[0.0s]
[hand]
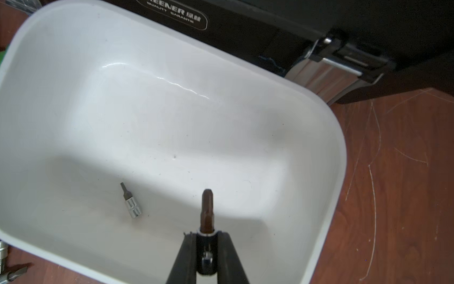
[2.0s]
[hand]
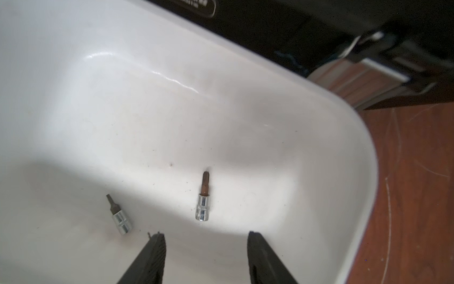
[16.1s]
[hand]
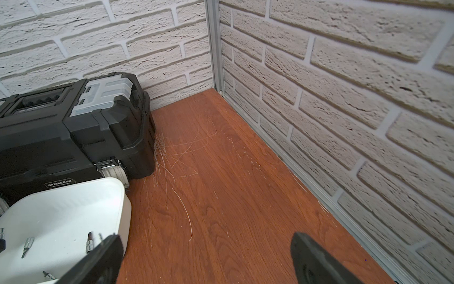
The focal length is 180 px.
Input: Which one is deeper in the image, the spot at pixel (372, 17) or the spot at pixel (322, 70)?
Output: the spot at pixel (322, 70)
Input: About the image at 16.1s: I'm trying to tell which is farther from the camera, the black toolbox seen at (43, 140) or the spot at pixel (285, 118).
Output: the spot at pixel (285, 118)
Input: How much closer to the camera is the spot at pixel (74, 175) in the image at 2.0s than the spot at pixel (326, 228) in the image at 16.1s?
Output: 0.198 m
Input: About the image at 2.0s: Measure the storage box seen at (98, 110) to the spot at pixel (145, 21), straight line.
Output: about 0.082 m
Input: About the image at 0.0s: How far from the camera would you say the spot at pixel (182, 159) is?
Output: about 0.180 m
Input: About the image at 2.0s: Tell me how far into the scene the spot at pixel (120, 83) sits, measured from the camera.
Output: about 0.140 m
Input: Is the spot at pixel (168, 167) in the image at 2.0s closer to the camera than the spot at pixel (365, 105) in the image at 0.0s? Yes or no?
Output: yes
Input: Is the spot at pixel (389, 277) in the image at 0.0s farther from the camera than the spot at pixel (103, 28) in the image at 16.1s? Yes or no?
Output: no
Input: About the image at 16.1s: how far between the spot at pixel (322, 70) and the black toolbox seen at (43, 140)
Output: about 0.488 m
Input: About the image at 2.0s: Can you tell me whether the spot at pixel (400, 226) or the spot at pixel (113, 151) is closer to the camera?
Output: the spot at pixel (113, 151)
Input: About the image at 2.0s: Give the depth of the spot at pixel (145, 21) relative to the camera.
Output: about 0.098 m
